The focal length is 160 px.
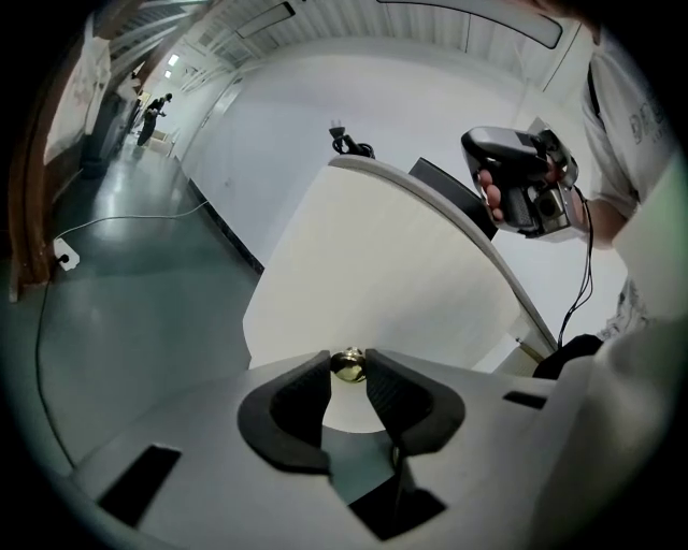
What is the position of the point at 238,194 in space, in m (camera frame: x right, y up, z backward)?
(-0.935, 0.682, -1.173)

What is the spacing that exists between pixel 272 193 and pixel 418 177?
109.8cm

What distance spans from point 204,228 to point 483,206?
1775 millimetres

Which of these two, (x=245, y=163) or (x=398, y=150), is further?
(x=245, y=163)

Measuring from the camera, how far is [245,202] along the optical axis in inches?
44.85

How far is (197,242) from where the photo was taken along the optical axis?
0.971 meters

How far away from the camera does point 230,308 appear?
819 mm

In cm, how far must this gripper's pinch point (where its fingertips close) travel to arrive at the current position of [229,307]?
100.1

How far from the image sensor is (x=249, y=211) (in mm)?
1120

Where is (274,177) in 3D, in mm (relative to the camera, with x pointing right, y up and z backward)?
(-526, 707, -1037)

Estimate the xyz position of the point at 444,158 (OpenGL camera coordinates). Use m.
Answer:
(0.525, 0.615, -0.678)

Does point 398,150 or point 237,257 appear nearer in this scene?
point 398,150

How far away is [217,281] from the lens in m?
0.874

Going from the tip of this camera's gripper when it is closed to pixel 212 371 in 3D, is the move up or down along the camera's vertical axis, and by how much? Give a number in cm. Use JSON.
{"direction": "down", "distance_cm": 37.9}

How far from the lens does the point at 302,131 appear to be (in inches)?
37.46

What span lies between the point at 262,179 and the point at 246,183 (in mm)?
204

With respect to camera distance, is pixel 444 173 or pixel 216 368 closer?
pixel 444 173

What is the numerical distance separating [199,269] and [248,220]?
1.695ft

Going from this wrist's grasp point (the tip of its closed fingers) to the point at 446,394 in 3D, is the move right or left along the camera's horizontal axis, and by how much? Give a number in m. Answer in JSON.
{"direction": "right", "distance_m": 0.036}

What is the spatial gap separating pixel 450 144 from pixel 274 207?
1.168m

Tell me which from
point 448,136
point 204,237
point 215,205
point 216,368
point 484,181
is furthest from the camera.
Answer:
point 215,205

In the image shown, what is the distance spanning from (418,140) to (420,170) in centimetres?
75.7

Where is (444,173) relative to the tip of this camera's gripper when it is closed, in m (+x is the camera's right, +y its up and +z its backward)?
(0.179, 0.244, -0.142)

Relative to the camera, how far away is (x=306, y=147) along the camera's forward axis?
37.13 inches

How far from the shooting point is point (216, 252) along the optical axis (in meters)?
1.048

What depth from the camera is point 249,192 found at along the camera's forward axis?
3.678 feet

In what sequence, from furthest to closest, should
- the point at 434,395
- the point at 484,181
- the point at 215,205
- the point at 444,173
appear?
the point at 215,205 > the point at 444,173 > the point at 484,181 > the point at 434,395
